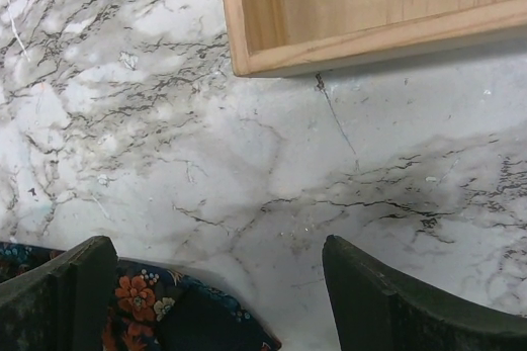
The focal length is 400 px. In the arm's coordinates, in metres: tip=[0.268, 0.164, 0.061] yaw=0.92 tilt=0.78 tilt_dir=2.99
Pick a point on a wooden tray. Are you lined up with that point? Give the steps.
Wooden tray: at (360, 0)
Spot straight below the gripper: (262, 217)
Gap right in the picture ≈ 0.043 m
Gap up in the picture ≈ 0.091 m
Picture right, in the arm's axes = (cos(yaw), sin(yaw)) = (cos(0.92), sin(0.92)) = (0.606, 0.796)
Picture up, in the arm's axes = (-sin(yaw), cos(yaw)) = (-0.796, 0.606)
Move = gap right × picture right + gap up × picture up = 0.043 × (0.606, 0.796) + 0.091 × (-0.796, 0.606) = (-0.046, 0.089) m
Target = tip + move = (0.268, 0.164) + (-0.046, 0.089) = (0.222, 0.253) m
Distance to move = √((-0.046)² + 0.089²) = 0.100 m
Lined up (within 0.02 m)? 0.100 ≥ 0.02, so no
